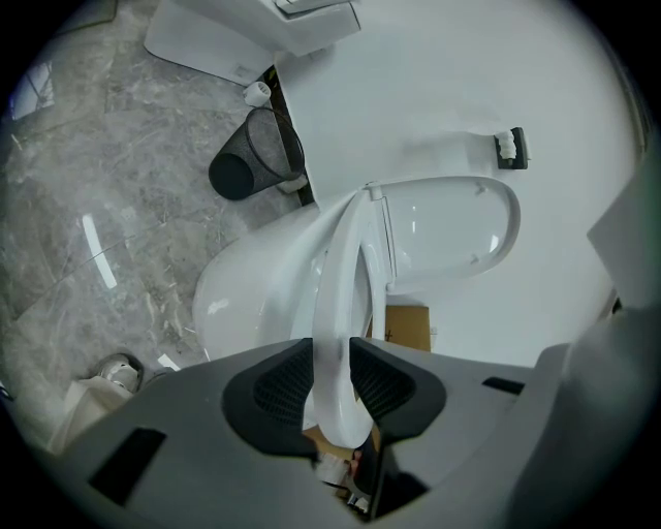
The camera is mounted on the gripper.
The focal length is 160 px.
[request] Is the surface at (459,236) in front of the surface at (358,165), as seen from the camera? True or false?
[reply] True.
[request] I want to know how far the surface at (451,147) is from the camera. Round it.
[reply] 47 cm.
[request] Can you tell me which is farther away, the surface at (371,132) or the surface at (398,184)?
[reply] The surface at (371,132).
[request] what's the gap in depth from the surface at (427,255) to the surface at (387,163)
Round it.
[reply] 9 cm.
